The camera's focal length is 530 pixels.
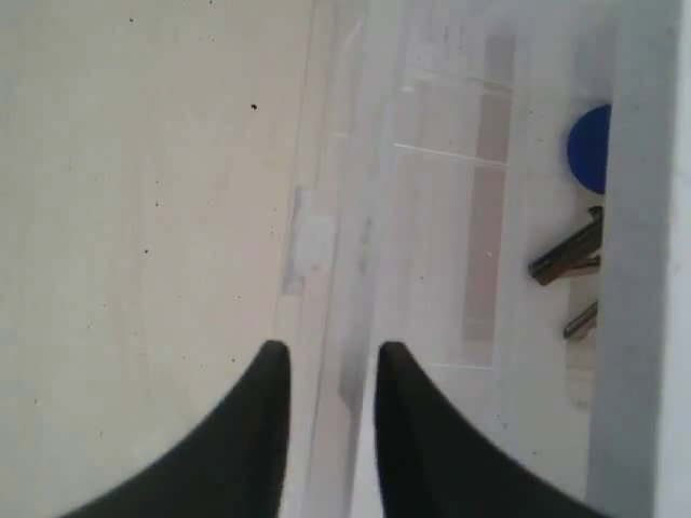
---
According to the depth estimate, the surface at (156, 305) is 28.9 cm from the camera.
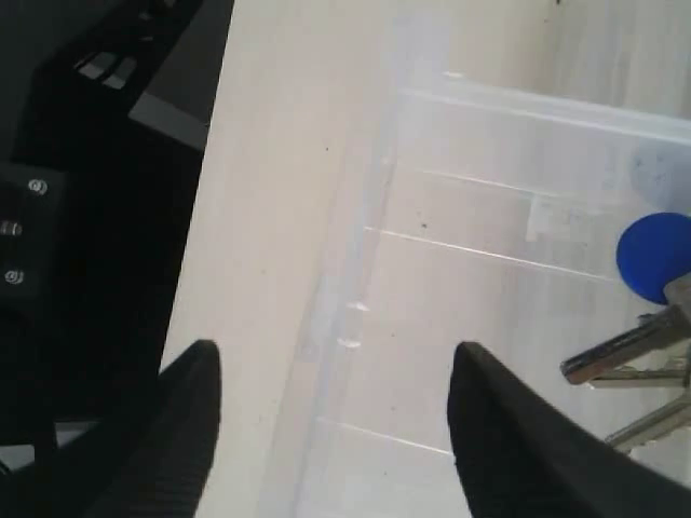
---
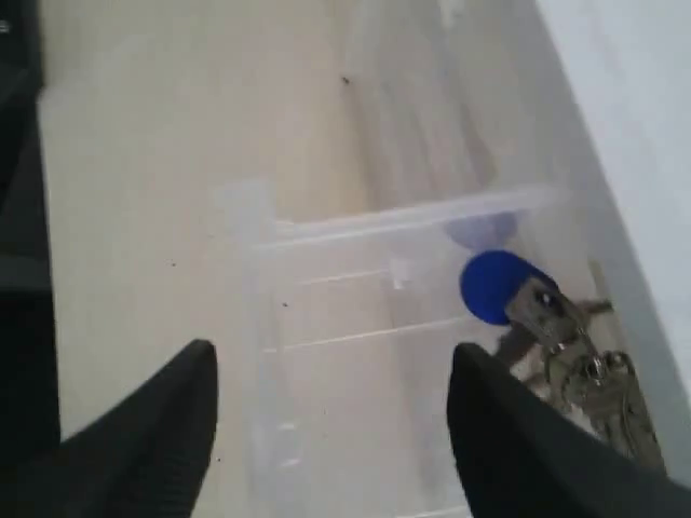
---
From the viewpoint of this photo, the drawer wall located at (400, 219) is 38.9 cm away.
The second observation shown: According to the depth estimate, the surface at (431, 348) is 31.7 cm from the camera.
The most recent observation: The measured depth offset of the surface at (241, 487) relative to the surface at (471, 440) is 21.7 cm.
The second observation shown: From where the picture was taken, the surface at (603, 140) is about 34.6 cm away.
